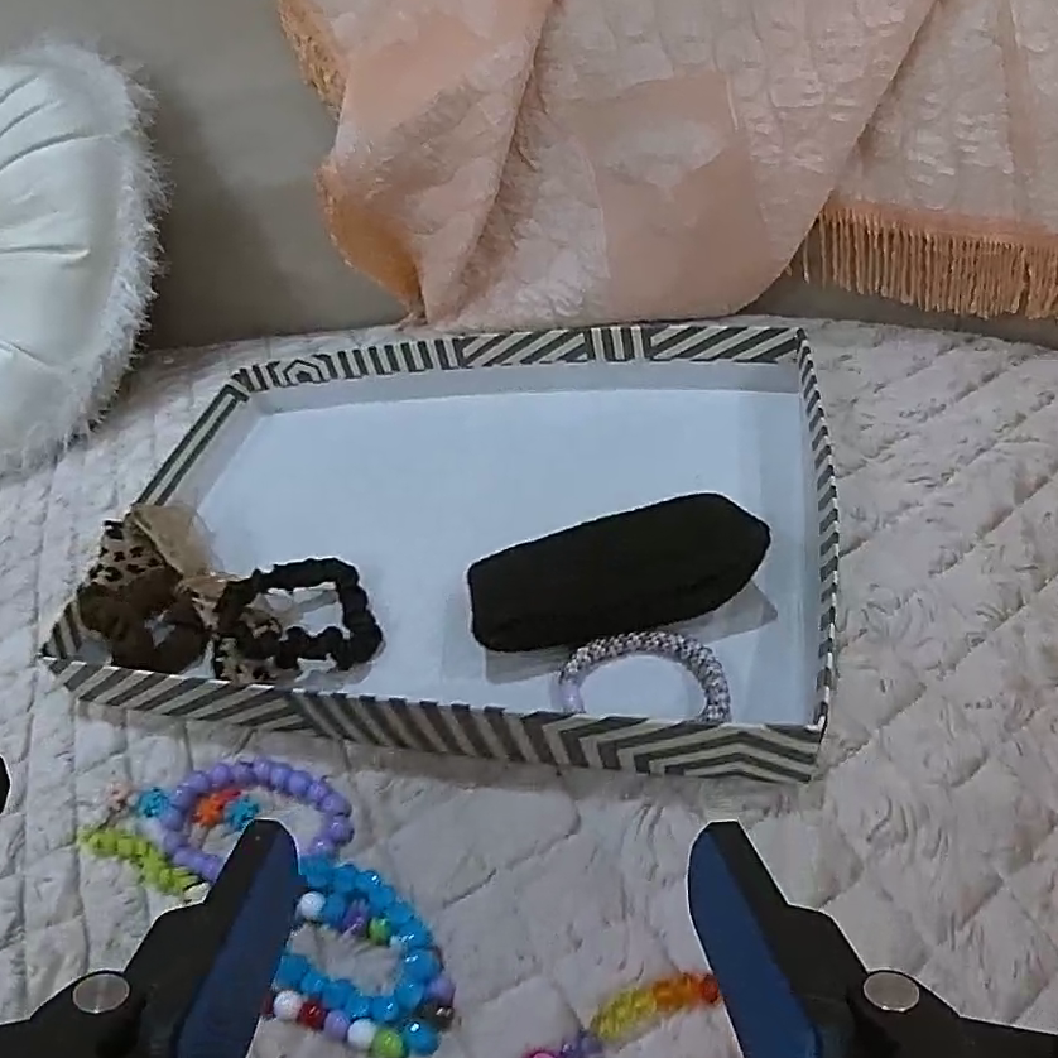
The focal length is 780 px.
- What is the longest measurement of the black pouch (millimetres)? Leave out the unit.
= 109
- What width must the gripper clear to close on the black scrunchie at (359, 635) (millimetres)? Leave out the unit.
= 64
- From the black pouch at (667, 561), how far is the black scrunchie at (359, 635) (millimetres)? Leave out the unit.
= 124
- Quick check: the black pouch wider than 100 millimeters? (Y/N)
= N
- Check which of the peach fringed blanket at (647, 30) and the black pouch is farther from the camera.
= peach fringed blanket
